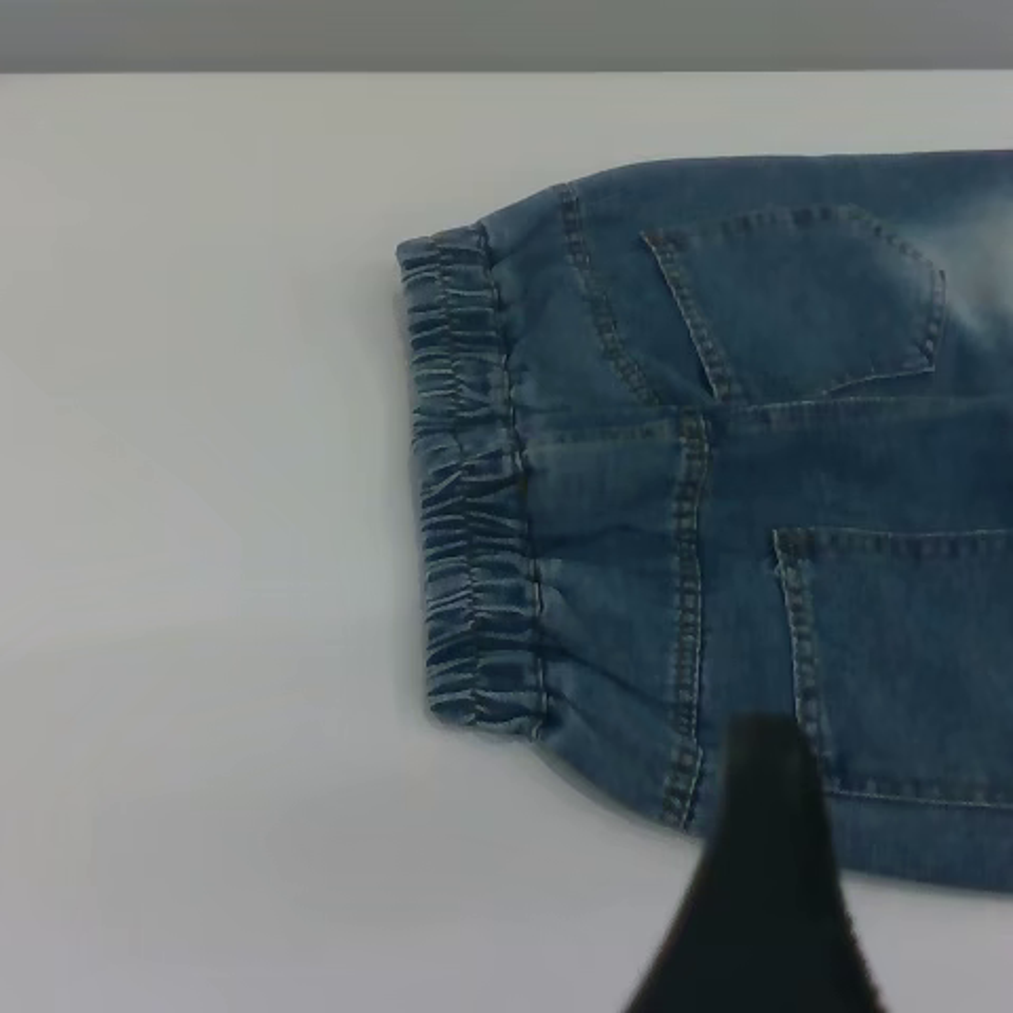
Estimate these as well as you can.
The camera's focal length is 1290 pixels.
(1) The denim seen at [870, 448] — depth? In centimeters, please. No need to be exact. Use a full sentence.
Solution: The z-distance from the camera to the denim seen at [870, 448] is 54cm.
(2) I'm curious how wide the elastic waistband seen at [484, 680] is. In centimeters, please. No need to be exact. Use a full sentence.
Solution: The true width of the elastic waistband seen at [484, 680] is 4cm.
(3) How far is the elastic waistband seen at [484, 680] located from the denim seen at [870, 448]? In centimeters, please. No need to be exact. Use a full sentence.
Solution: The estimated distance from the denim seen at [870, 448] to the elastic waistband seen at [484, 680] is 19cm.
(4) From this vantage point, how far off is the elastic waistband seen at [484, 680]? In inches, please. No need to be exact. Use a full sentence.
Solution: The z-distance from the camera to the elastic waistband seen at [484, 680] is 18in.
